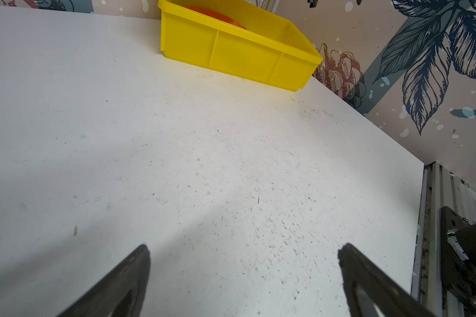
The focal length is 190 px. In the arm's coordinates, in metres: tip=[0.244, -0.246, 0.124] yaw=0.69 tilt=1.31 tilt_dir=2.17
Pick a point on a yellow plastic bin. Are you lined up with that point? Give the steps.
Yellow plastic bin: at (238, 52)
Where the gripper would land, going straight down: (199, 301)
Error right in the picture ≈ 0.003 m
Error up in the picture ≈ 0.390 m
Picture right, in the arm's axes = (cos(yaw), sin(yaw)) = (cos(0.69), sin(0.69)) = (0.771, 0.637)
Picture up, in the arm's axes = (-sin(yaw), cos(yaw)) = (-0.637, 0.771)
Move = error right × picture right + error up × picture up = 0.003 × (0.771, 0.637) + 0.390 × (-0.637, 0.771) = (-0.246, 0.303) m
Goal = tip + move = (0.244, -0.246) + (-0.246, 0.303) = (-0.002, 0.057) m
Distance to move = √((-0.246)² + 0.303²) = 0.390 m
Lined up (within 0.02 m)? 0.390 ≥ 0.02, so no
